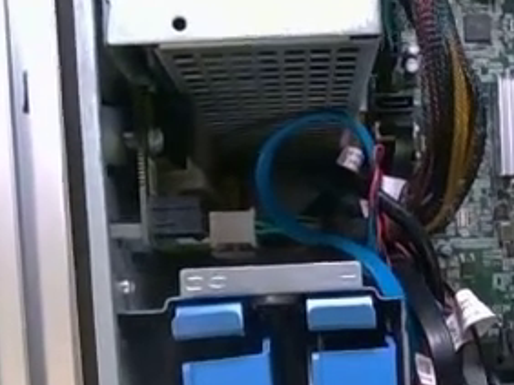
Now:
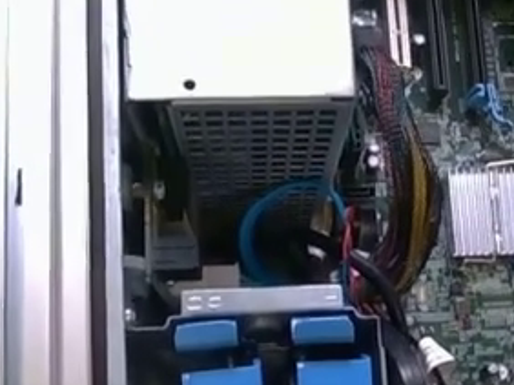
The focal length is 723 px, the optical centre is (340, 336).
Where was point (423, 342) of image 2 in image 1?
[460, 294]
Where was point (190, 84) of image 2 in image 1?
[180, 23]
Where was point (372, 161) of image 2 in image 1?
[411, 65]
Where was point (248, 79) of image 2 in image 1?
[250, 13]
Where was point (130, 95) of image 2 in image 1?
[108, 40]
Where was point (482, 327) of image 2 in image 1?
out of view
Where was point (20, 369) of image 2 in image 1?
[38, 295]
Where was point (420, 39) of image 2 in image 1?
out of view
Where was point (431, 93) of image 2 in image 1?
out of view
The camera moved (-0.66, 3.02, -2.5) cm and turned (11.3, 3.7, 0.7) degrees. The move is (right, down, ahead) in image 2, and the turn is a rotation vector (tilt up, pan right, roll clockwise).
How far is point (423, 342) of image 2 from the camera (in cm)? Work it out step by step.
Same point in image 1: (460, 294)
Lens distortion: small
Corrected for the turn = (460, 294) rotated by (-11.3, -3.7, -0.7) degrees = (413, 436)
Shift in y = 436 - 342 = 94 px
Pixels from centre = 436 - 336 = 100 px
Depth = (focal length * move down - pixels from centre * move ahead) / shift = (723 * 3.02 - 100 * (-2.5)) / 94 = (2183.46 - (-250)) / 94 = 2433.46 / 94 = 25.9 cm
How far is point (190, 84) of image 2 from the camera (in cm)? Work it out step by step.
Same point in image 1: (180, 23)
Lens distortion: small
Corrected for the turn = (180, 23) rotated by (-11.3, -3.7, -0.7) degrees = (139, 179)
Shift in y = 179 - 84 = 95 px
Pixels from centre = 179 - 336 = -157 px
Depth = (focal length * move down - pixels from centre * move ahead) / shift = (723 * 3.02 - (-157) * (-2.5)) / 95 = (2183.46 - 392.5) / 95 = 1790.96 / 95 = 18.9 cm
